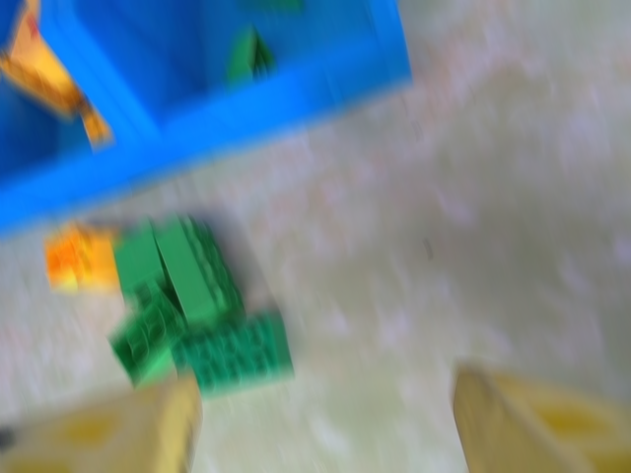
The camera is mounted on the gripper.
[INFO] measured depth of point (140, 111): 208 millimeters
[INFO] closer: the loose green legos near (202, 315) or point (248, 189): The loose green legos near (202, 315)
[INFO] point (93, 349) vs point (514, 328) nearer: Point (514, 328)
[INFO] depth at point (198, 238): 235 millimeters
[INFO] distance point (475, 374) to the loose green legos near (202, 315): 159 millimeters
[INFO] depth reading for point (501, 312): 189 millimeters
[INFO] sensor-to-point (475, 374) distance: 83 millimeters
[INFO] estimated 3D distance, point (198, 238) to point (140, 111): 78 millimeters
